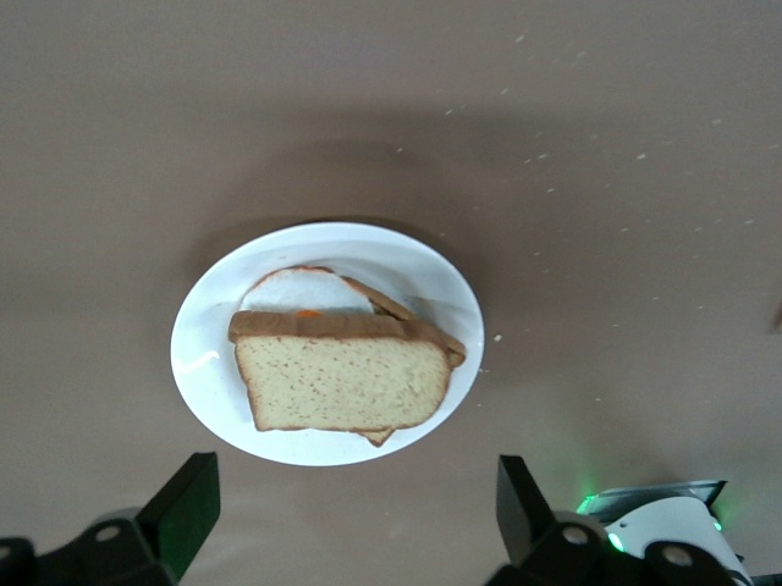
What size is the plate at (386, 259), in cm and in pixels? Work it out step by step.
Real size ~ 22.1 cm
Opposite edges: (171, 344), (483, 344)
Size in the image = 483 - 171 = 312 px
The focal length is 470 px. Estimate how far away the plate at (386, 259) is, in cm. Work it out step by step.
Depth = focal length * real size / size in the image = 470 * 22.1 / 312 = 33.3 cm
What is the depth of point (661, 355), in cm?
44.7
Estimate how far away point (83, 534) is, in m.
0.104
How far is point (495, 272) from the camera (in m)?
0.368
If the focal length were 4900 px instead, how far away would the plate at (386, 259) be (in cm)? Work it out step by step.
Depth = focal length * real size / size in the image = 4900 * 22.1 / 312 = 347.1 cm
